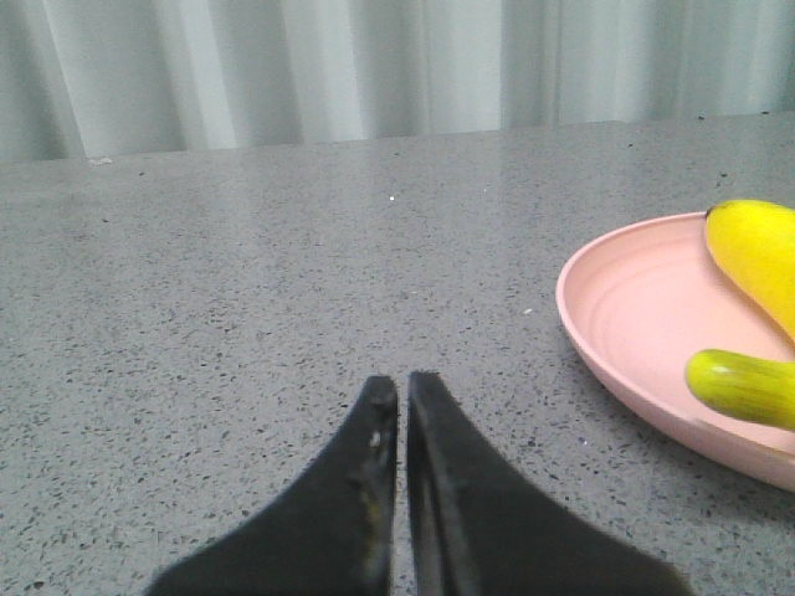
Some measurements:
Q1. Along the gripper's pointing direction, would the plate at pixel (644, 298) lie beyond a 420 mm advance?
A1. No.

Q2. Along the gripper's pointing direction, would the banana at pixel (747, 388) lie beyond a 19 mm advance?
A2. Yes.

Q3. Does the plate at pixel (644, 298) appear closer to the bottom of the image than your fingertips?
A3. No.

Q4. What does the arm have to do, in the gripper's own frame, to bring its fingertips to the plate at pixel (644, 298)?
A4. 12.0 cm to the right; 4.3 cm down; 17.2 cm forward.

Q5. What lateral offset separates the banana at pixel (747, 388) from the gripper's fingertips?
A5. 8.9 cm to the right.

